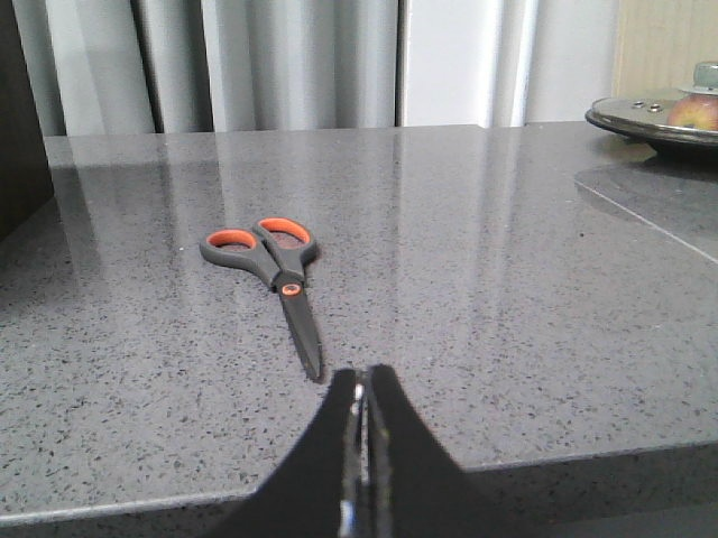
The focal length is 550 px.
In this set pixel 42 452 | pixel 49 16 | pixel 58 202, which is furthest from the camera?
pixel 49 16

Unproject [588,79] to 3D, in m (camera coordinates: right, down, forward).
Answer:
(0.346, -0.275, 0.852)

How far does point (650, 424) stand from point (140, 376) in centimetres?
23.1

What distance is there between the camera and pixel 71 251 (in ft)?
1.29

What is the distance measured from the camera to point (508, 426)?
234 mm

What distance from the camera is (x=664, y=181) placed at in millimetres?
554

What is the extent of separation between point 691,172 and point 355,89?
433 millimetres

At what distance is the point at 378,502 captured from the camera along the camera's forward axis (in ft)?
0.23

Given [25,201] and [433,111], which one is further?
[433,111]

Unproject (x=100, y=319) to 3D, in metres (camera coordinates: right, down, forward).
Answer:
(-0.147, 0.035, 0.309)

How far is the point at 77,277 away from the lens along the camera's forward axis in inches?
14.02

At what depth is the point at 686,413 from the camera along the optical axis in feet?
0.80

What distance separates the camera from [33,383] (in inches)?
10.14

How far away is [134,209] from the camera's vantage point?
47.3 cm

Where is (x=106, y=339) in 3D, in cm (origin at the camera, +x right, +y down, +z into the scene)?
(-13.6, 4.3, 29.2)

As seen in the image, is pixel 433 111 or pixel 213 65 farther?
pixel 433 111

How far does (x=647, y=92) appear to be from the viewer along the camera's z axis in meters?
0.77

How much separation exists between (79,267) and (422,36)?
57.2cm

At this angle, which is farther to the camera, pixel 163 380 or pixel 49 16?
pixel 49 16

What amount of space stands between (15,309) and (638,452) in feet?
1.08

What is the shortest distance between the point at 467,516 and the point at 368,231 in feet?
1.22

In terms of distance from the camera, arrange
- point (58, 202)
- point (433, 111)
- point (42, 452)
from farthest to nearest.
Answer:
point (433, 111) → point (58, 202) → point (42, 452)

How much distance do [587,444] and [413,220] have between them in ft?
0.85
